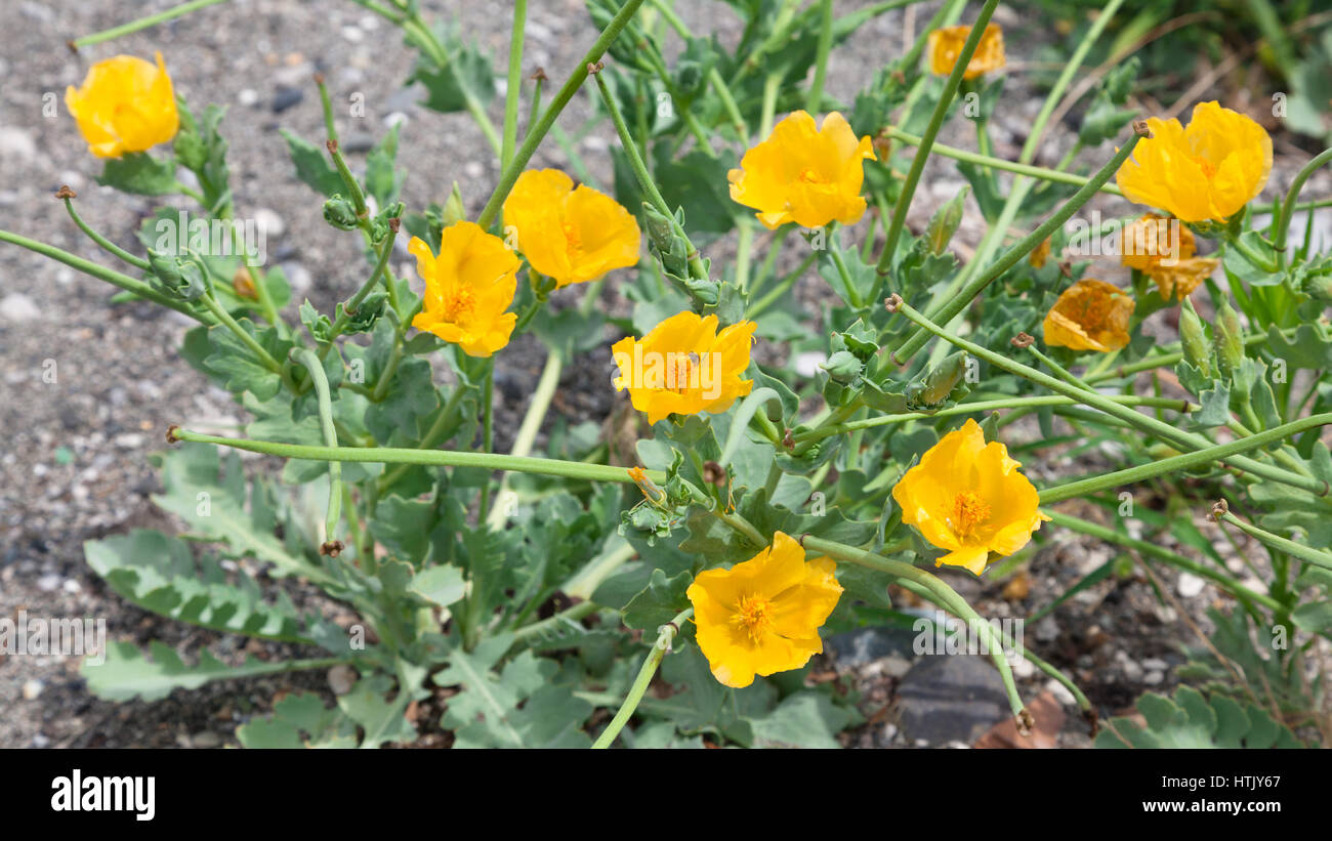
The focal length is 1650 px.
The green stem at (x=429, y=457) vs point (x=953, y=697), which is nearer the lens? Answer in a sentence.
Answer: Comparing the green stem at (x=429, y=457) and point (x=953, y=697), the smaller distance from the camera belongs to the green stem at (x=429, y=457).
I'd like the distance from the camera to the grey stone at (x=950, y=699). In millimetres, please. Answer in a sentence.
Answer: Along the camera's viewing axis, the grey stone at (x=950, y=699) is 843 mm out.
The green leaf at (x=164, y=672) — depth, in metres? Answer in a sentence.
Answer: Looking through the camera, the green leaf at (x=164, y=672) is about 0.800 m away.
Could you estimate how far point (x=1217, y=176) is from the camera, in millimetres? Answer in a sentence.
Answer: The depth of point (x=1217, y=176) is 663 mm.
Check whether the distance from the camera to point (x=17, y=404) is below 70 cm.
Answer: No.
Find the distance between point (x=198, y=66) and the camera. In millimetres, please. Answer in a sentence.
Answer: Point (x=198, y=66) sits 1143 mm from the camera.
